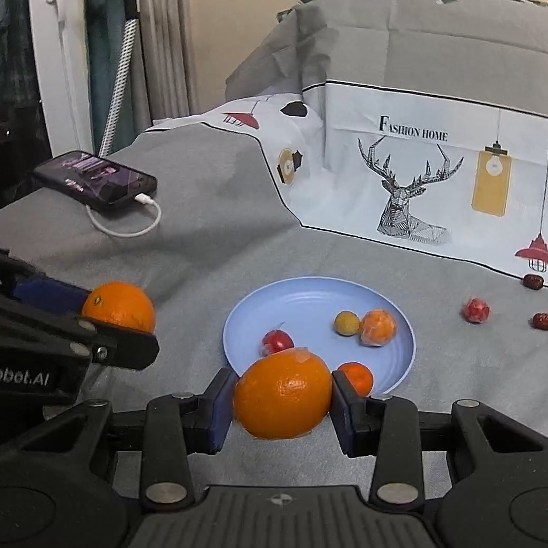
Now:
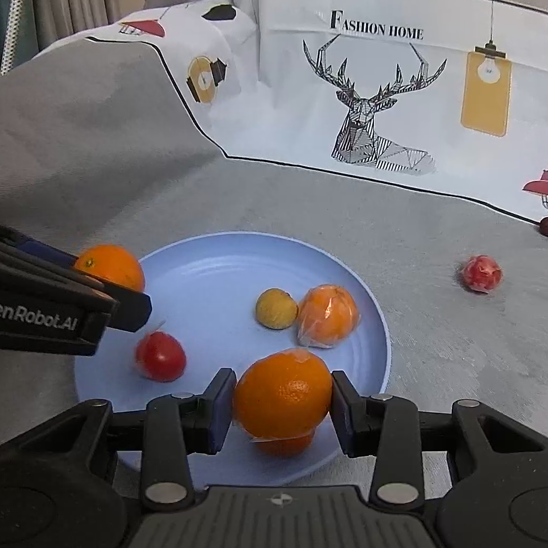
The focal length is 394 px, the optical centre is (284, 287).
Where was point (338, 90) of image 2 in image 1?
[383, 179]
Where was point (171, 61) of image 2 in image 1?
[267, 151]
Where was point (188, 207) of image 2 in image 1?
[279, 260]
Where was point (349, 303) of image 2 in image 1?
[391, 320]
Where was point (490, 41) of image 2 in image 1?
[497, 142]
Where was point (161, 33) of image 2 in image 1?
[256, 126]
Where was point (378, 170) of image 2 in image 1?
[410, 241]
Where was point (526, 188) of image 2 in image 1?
[517, 254]
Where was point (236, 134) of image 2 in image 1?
[308, 209]
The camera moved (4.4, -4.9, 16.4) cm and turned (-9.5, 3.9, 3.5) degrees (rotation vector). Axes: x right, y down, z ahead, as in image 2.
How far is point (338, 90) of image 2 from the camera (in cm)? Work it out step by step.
In image 1: (383, 179)
Lens distortion: too large to triangulate
Estimated depth ~ 46.8 cm
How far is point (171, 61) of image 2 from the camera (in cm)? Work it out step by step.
In image 1: (267, 151)
Lens distortion: too large to triangulate
Estimated depth ~ 37.1 cm
